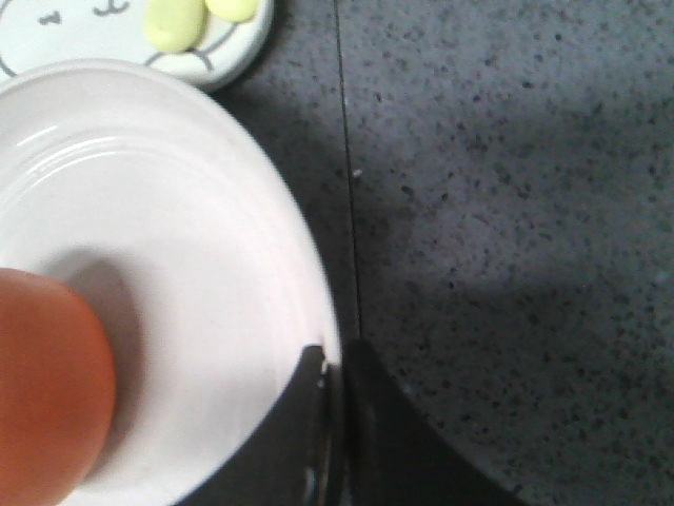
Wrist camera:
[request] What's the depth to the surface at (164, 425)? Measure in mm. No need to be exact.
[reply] 154
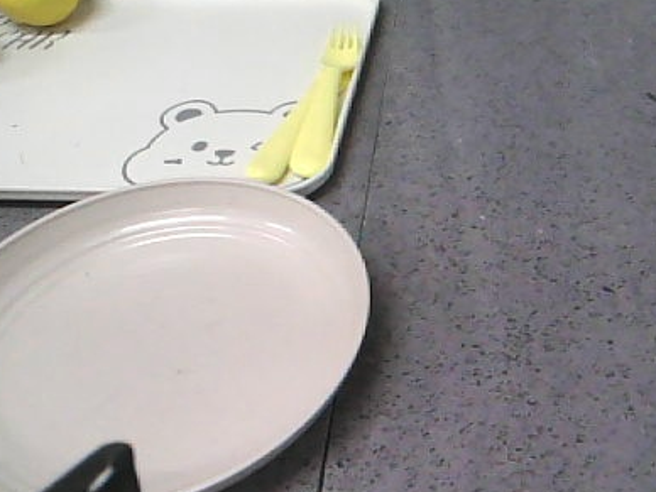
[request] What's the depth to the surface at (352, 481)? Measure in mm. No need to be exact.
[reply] 325
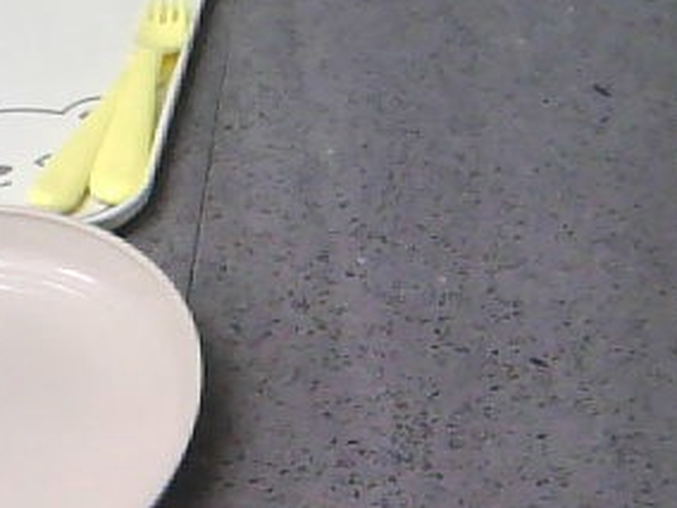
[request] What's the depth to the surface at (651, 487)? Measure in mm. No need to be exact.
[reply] 357
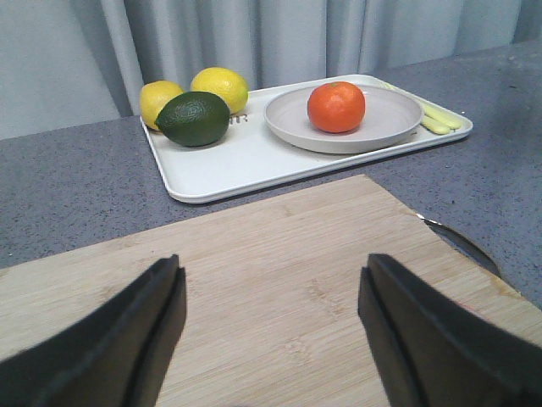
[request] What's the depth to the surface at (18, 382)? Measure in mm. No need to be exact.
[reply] 61
